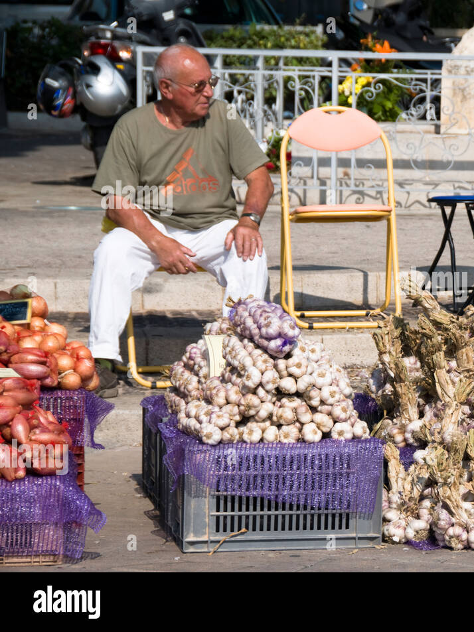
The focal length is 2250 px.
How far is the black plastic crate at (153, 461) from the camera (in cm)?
867.2
